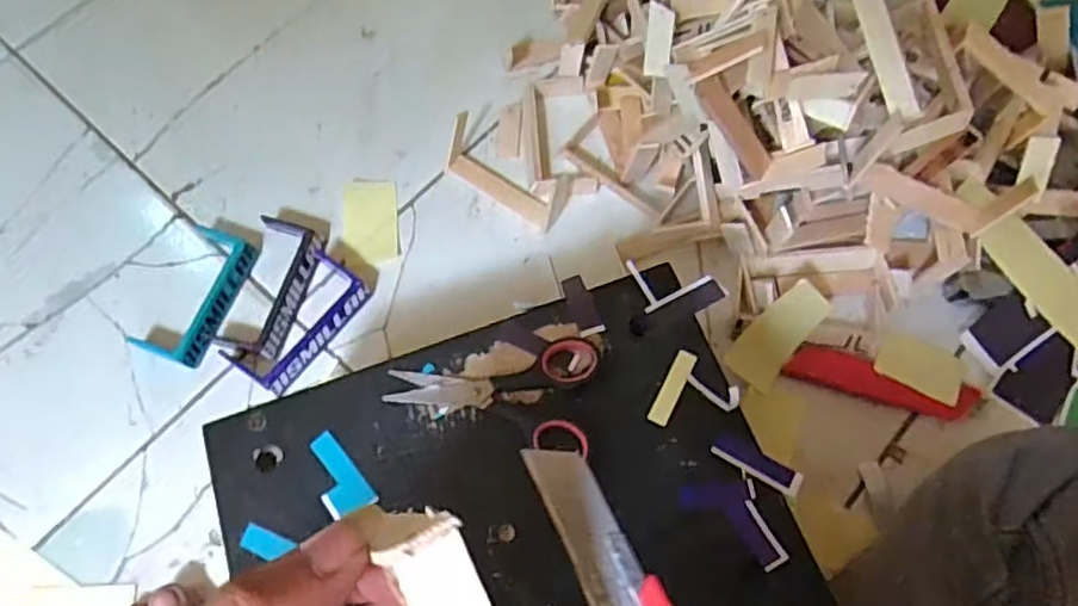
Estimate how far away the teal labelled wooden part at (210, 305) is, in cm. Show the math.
Edges: (233, 234), (161, 357)
Physical size across the line of sight ≈ 11.1 cm
Size in the image = √((233 − 161)² + (357 − 234)²) = 143 px
Focal length ≈ 720 px
Distance = focal length × physical size ÷ size in the image = 720 × 11.1 ÷ 143 = 55.9 cm
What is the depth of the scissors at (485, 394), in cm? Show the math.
Edges: (382, 397), (588, 454)
Physical size across the line of sight ≈ 11.6 cm
Size in the image = √((588 − 382)² + (454 − 397)²) = 214 px
Distance = focal length × physical size ÷ size in the image = 720 × 11.6 ÷ 214 = 39.0 cm
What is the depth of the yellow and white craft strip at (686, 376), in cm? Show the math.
Edges: (694, 353), (658, 426)
Physical size across the line of sight ≈ 4.3 cm
Size in the image = √((694 − 658)² + (426 − 353)²) = 81 px
Distance = focal length × physical size ÷ size in the image = 720 × 4.3 ÷ 81 = 38.2 cm
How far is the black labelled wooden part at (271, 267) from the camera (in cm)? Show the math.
Edges: (293, 222), (242, 360)
Physical size across the line of sight ≈ 11.5 cm
Size in the image = √((293 − 242)² + (360 − 222)²) = 147 px
Distance = focal length × physical size ÷ size in the image = 720 × 11.5 ÷ 147 = 56.3 cm
